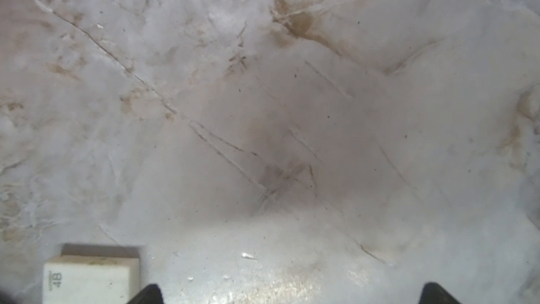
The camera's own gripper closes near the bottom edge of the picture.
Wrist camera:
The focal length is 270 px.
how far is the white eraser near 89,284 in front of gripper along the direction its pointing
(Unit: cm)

2.8

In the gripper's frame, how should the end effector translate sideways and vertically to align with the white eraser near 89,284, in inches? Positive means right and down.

-4.1, 1.2

